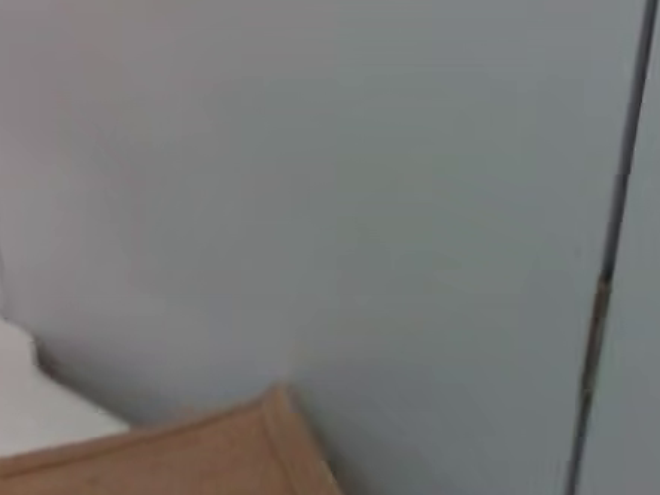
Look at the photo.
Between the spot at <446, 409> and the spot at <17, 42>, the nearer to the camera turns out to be the spot at <446, 409>.
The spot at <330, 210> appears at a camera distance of 386 mm.
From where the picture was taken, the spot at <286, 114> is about 382 mm away.
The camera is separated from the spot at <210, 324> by 469 mm.
